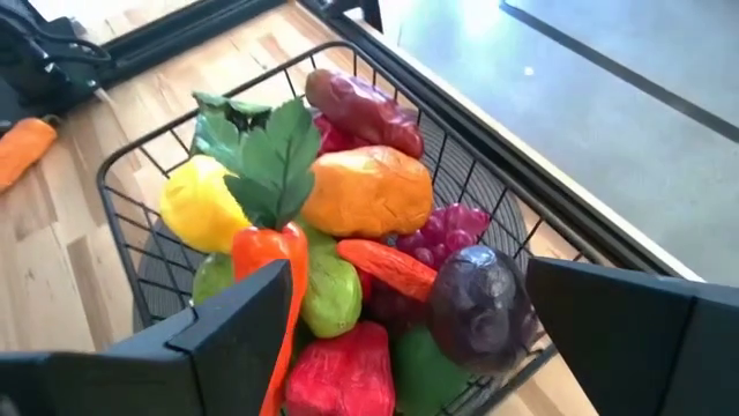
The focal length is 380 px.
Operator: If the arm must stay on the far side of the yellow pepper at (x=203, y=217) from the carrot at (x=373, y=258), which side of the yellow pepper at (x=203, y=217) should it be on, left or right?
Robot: left
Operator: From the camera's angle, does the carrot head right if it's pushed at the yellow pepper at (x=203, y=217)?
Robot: no
